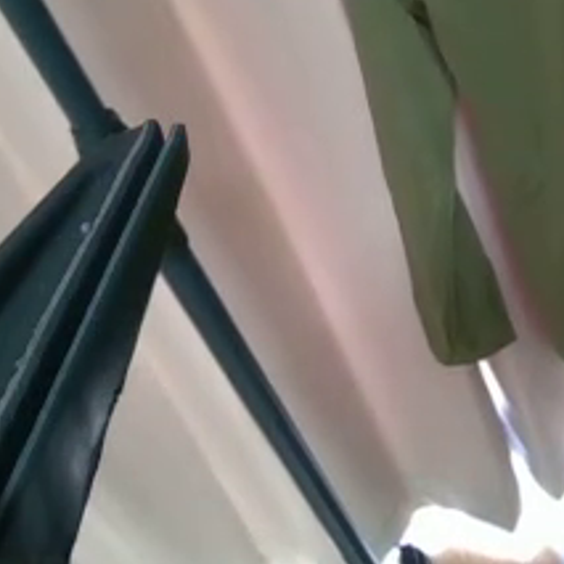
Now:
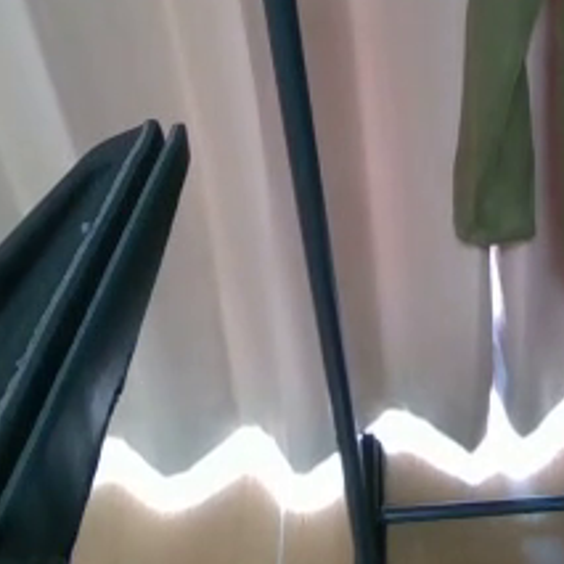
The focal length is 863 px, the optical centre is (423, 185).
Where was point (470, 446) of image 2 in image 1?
[509, 525]
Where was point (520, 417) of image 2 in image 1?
[551, 485]
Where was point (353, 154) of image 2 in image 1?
[306, 303]
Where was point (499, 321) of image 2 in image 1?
[503, 409]
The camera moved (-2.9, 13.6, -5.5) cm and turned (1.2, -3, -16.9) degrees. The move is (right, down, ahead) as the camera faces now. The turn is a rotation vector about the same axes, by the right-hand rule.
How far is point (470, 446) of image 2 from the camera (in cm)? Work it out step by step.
In image 1: (509, 525)
Lens distortion: small
With the camera's turn undone = (509, 525) rotated by (-1.2, 3, 16.9) degrees = (448, 564)
Disparity in y = 564 - 446 = 118 px
Pixels from centre = 564 - 185 = 379 px
Depth = (focal length * move down - pixels from centre * move ahead) / disparity = (863 * 13.6 - 379 * (-5.5)) / 118 = (11736.8 - (-2084.5)) / 118 = 13821.3 / 118 = 117.1 cm
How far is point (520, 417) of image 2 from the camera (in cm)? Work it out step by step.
In image 1: (551, 485)
Lens distortion: small
With the camera's turn undone = (551, 485) rotated by (-1.2, 3, 16.9) degrees = (501, 539)
Disparity in y = 539 - 417 = 122 px
Pixels from centre = 539 - 185 = 354 px
Depth = (focal length * move down - pixels from centre * move ahead) / disparity = (863 * 13.6 - 354 * (-5.5)) / 122 = (11736.8 - (-1947)) / 122 = 13683.8 / 122 = 112.2 cm
